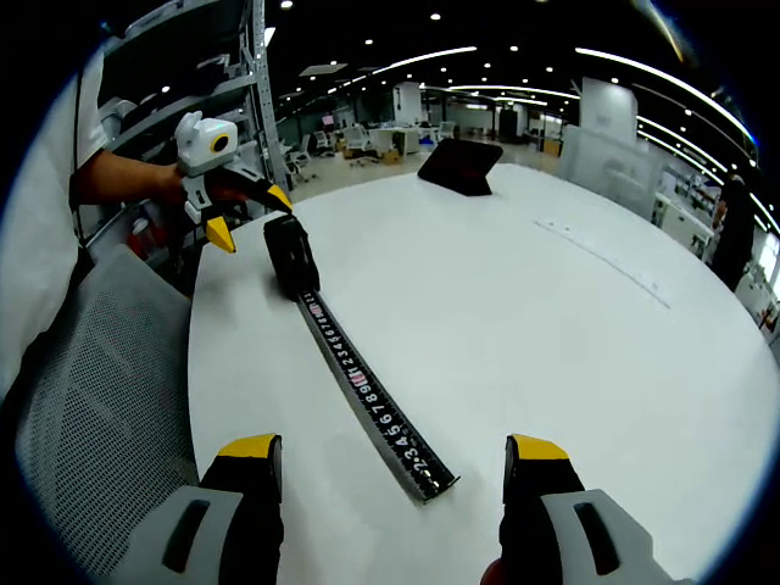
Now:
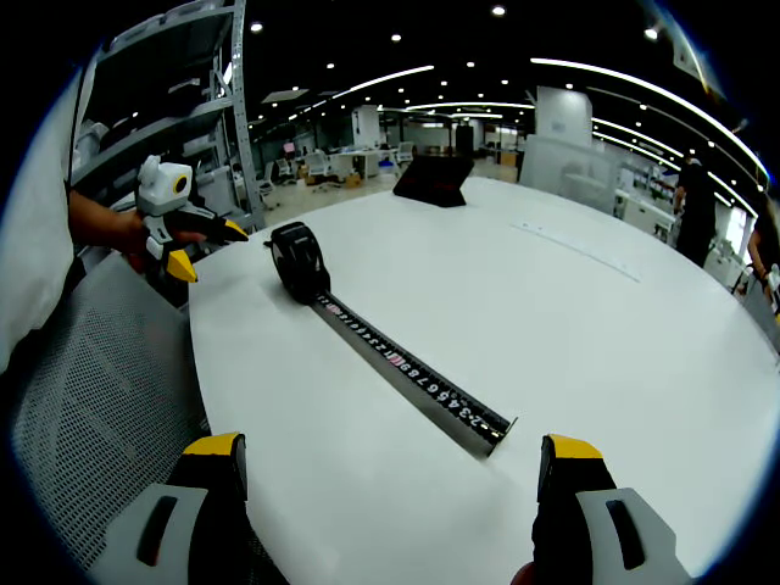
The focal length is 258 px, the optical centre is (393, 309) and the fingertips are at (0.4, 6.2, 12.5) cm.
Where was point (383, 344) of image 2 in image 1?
[351, 358]
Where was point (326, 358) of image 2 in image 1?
[297, 364]
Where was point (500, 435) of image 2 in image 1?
[440, 487]
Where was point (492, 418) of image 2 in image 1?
[438, 466]
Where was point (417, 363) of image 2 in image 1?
[378, 387]
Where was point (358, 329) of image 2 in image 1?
[332, 337]
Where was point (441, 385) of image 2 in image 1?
[396, 417]
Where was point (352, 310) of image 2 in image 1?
[332, 313]
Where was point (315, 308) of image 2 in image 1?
[300, 307]
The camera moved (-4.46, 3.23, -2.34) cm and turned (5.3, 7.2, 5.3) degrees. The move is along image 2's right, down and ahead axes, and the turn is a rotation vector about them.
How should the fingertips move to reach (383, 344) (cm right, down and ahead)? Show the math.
Match in image 1: (351, 358)
Lens distortion: small
With the camera's turn undone = (351, 358) rotated by (-5.3, -7.2, -5.3) degrees = (322, 390)
Shift in x = 322 - 383 = -61 px
Pixels from centre = 322 - 393 = -71 px
Depth = (focal length * move right - pixels from centre * move ahead) / shift = (258 * (-4.46) - (-71) * (-2.34)) / (-61) = (-1150.68 - 166.14) / (-61) = -1316.82 / (-61) = 21.6 cm
Right of the camera = (x - centre x) * depth / focal length = (383 - 393) * 21.6 / 258 = -0.8 cm
Down from the camera = (y - centre y) * depth / focal length = (344 - 309) * 21.6 / 258 = 2.9 cm
Offset = (right, down, depth) - fingertips = (-0.8, 2.9, 21.6) - (0.4, 6.2, 12.5) = (-1.2, -3.3, 9.1) cm
Between the fingers? no
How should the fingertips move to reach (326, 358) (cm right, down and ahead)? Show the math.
Match in image 1: (297, 364)
Lens distortion: small
With the camera's turn undone = (297, 364) rotated by (-5.3, -7.2, -5.3) degrees = (262, 405)
Shift in x = 262 - 326 = -64 px
Pixels from centre = 262 - 393 = -131 px
Depth = (focal length * move right - pixels from centre * move ahead) / shift = (258 * (-4.46) - (-131) * (-2.34)) / (-64) = (-1150.68 - 306.54) / (-64) = -1457.22 / (-64) = 22.8 cm
Right of the camera ≈ -6.2 cm
Down from the camera ≈ 4.5 cm
Offset = (right, down, depth) - fingertips = (-6.2, 4.5, 22.8) - (0.4, 6.2, 12.5) = (-6.6, -1.7, 10.3) cm
Between the fingers? no
